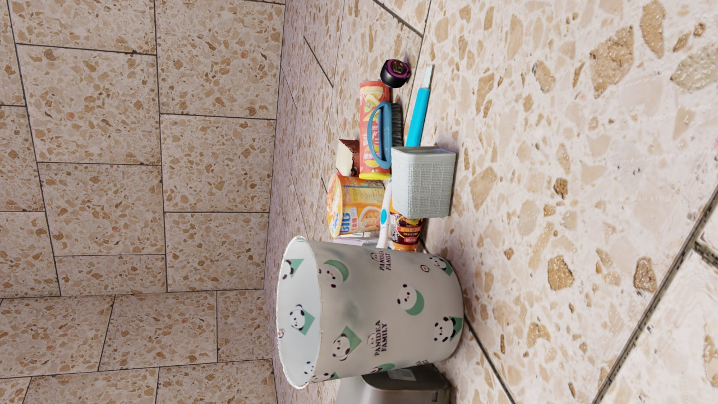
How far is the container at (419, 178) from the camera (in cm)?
87.3
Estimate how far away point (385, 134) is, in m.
1.05
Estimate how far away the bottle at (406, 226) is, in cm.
96.7
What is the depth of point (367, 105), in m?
1.11
